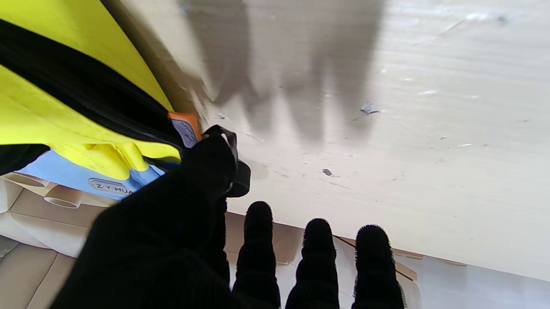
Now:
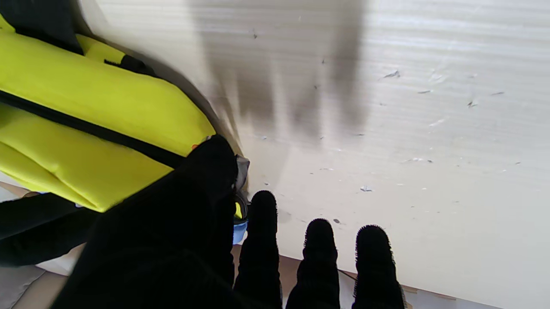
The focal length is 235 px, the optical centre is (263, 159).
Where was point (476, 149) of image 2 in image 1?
out of view
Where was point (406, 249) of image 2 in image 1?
[418, 209]
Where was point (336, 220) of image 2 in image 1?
[326, 171]
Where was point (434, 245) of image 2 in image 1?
[458, 202]
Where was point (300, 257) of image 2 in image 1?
[290, 223]
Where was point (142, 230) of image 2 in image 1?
on the gripper
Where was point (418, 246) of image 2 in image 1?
[436, 203]
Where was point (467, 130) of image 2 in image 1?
out of view
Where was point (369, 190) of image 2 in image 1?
[374, 113]
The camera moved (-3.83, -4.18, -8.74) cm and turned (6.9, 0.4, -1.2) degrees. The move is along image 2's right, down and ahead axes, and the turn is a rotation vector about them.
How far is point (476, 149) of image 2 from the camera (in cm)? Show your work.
Match in image 1: out of view, so can't triangulate
Depth ≈ 16.5 cm
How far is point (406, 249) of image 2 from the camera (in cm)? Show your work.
Match in image 1: (418, 209)
Lens distortion: small
Without the rotation = (418, 209) rotated by (-6.9, -0.4, 1.2) degrees = (420, 243)
Shift in x = 420 - 406 = 14 px
Pixels from centre = 420 - 263 = 157 px
Depth = (focal length × move right - pixels from centre × move ahead) / shift = (235 × (-3.83) - 157 × (-8.74)) / 14 = (-900.05 - (-1372.18)) / 14 = 472.13 / 14 = 33.7 cm
